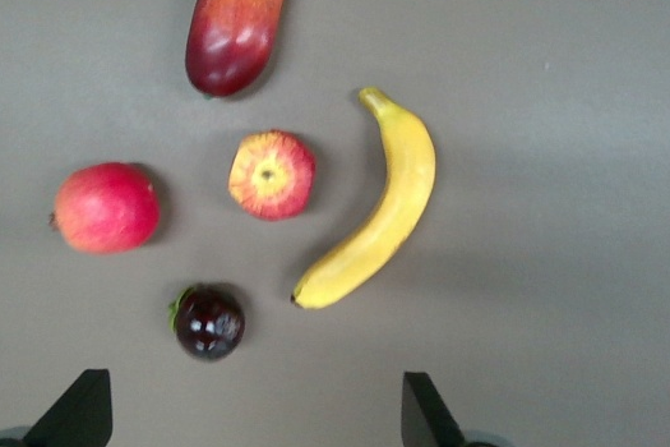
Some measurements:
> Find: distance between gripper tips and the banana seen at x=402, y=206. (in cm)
Around 25.4 centimetres.
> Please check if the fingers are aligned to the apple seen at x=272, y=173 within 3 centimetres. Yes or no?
No.
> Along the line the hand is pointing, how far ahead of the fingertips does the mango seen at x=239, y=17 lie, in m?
Around 0.211 metres.
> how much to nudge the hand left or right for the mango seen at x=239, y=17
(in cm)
Left: 2.5 centimetres.
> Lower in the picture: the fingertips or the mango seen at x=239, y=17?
The fingertips.
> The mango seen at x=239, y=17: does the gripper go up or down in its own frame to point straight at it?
Up.
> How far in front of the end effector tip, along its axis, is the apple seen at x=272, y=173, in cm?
Around 21.0 centimetres.
